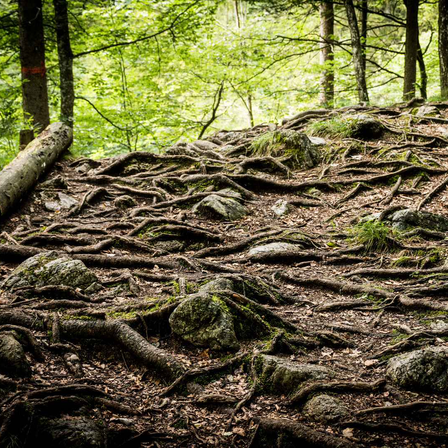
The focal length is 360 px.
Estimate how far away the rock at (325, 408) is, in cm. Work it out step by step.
Endpoints: (301, 409), (347, 409)
Actual size ≈ 38.5 cm
Size in pixels = 347 - 301 = 46 px
Depth = focal length · actual size / size in pixels = 360 · 38.5 / 46 = 301.3 cm
